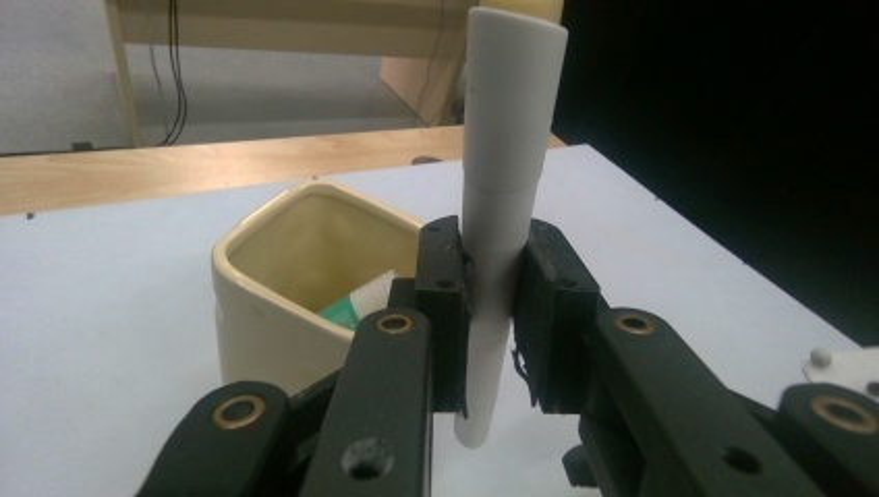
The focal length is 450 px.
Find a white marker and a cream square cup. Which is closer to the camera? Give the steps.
White marker: at (517, 42), depth ≈ 7.1 cm
Cream square cup: at (324, 237), depth ≈ 24.4 cm
Compare the depths: 7.1 < 24.4
Answer: white marker
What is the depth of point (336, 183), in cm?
22.7
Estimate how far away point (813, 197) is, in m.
0.886
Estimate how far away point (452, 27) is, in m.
1.641
